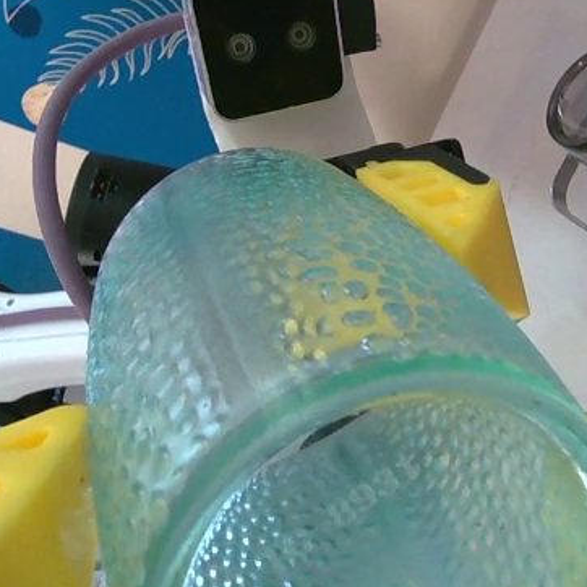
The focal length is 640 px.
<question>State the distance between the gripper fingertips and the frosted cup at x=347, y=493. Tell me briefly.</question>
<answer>The gap from the gripper tips to the frosted cup at x=347, y=493 is around 10 millimetres.</answer>
